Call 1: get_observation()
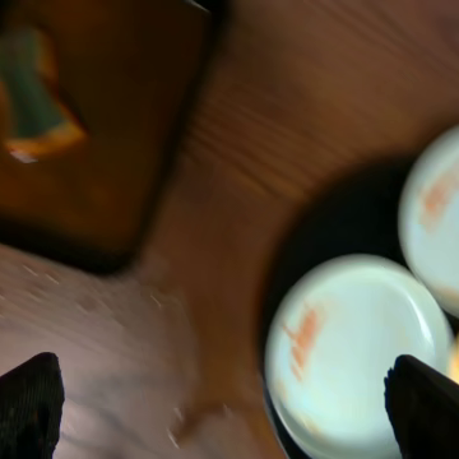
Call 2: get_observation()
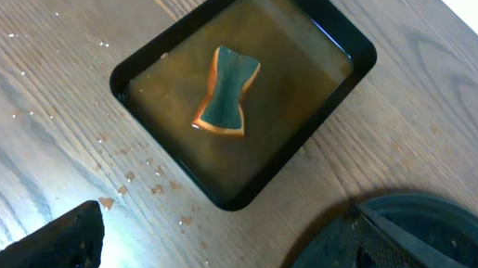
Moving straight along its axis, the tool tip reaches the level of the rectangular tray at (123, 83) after 9 inches.
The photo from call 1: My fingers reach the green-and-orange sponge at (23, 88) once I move 6 inches left, 1 inch up and 11 inches forward.
